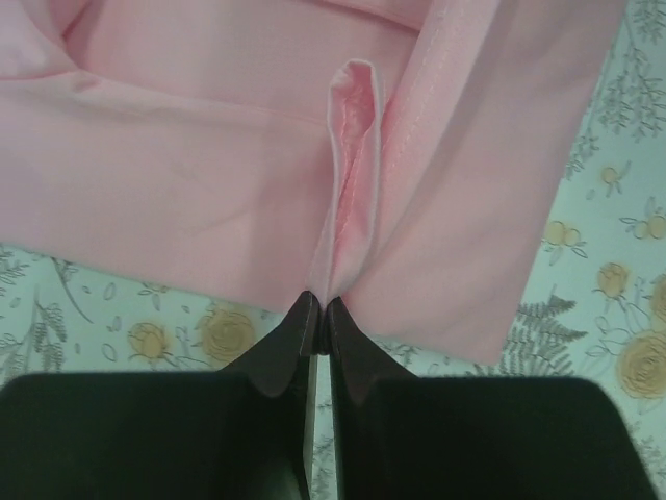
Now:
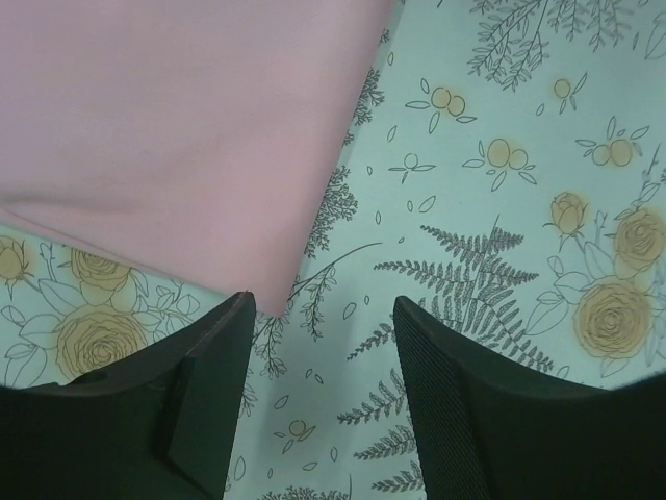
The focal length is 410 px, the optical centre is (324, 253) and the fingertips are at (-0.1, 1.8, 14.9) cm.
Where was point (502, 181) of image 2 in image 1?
[558, 257]
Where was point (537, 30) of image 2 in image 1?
[589, 127]
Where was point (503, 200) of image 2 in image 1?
[559, 272]
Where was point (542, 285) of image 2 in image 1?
[591, 341]
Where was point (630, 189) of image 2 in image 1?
[664, 257]
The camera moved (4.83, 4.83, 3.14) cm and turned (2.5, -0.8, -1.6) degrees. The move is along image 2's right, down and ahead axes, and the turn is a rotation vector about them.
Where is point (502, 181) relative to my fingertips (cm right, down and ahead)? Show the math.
Same point in image 1: (558, 257)
Lens distortion: small
With the camera's turn undone = (558, 257) rotated by (-2.5, 0.8, 1.6) degrees = (566, 282)
Shift in y = 282 − 181 = 101 px
Pixels from centre = 282 − 253 = 29 px
Depth = (focal length × move down − pixels from centre × move ahead) ÷ shift = (410 × 4.83 − 29 × 3.14) ÷ 101 = (1980.3 − 91.06) ÷ 101 = 1889.24 ÷ 101 = 18.7 cm
Right of the camera = (x − centre x) × depth ÷ focal length = (502 − 324) × 18.7 ÷ 410 = 8.1 cm
Down from the camera = (y − centre y) × depth ÷ focal length = (181 − 253) × 18.7 ÷ 410 = -3.3 cm
From the fingertips = (right, down, depth) − fingertips = (8.1, -3.3, 18.7) − (-0.1, 1.8, 14.9) = (8.2, -5.1, 3.8) cm
If I closed now, would that point be between the fingertips? no
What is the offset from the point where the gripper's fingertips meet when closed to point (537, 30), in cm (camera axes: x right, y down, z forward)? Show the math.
Same point in image 1: (589, 127)
Lens distortion: small
With the camera's turn undone = (589, 127) rotated by (-2.5, 0.8, 1.6) degrees = (597, 153)
Shift in y = 153 − 30 = 123 px
Pixels from centre = 153 − 253 = -100 px
Depth = (focal length × move down − pixels from centre × move ahead) ÷ shift = (410 × 4.83 − (-100) × 3.14) ÷ 123 = (1980.3 − (-314)) ÷ 123 = 2294.3 ÷ 123 = 18.7 cm
Right of the camera ≈ 9.9 cm
Down from the camera ≈ -10.4 cm
From the fingertips = (right, down, depth) − fingertips = (9.9, -10.4, 18.7) − (-0.1, 1.8, 14.9) = (10.0, -12.2, 3.8) cm
If I closed now, would that point be between the fingertips? no
